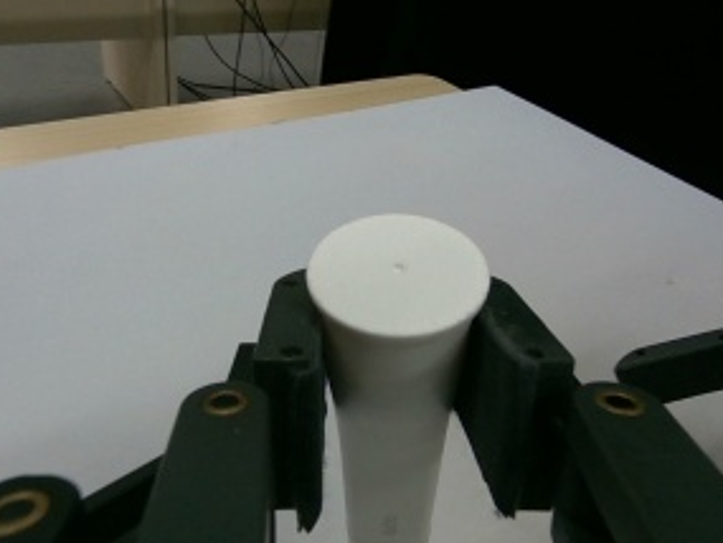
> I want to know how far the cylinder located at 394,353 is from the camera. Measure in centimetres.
Approx. 8.1 cm.
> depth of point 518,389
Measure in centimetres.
Approx. 7.3 cm.
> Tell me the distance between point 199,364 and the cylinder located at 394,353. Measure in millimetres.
Approx. 181 mm.
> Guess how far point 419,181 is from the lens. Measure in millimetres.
Approx. 410 mm.
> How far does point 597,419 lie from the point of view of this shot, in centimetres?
Approx. 6.6 cm.
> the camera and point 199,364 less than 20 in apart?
Yep.
